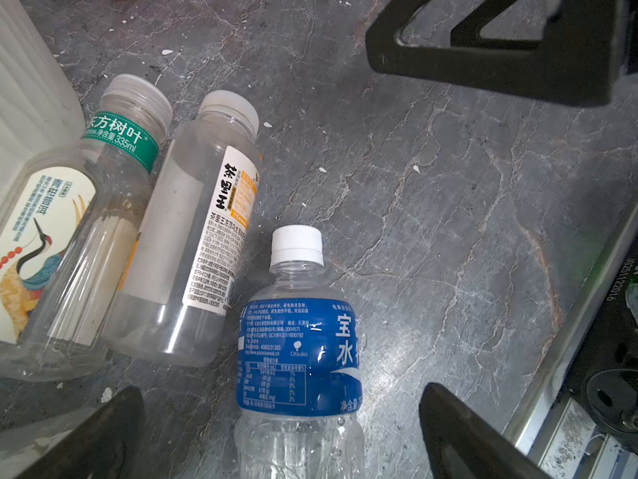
Input: Figure out the three-component gripper-frame offset to the blue-labelled bottle at (299, 434). I need it in m.
Output: 0.008 meters right, then 0.036 meters down, then 0.014 meters forward
Input: How far would the fingers have to move in a straight line to touch the white cap at (297, 240) (m)?
Output: 0.084 meters
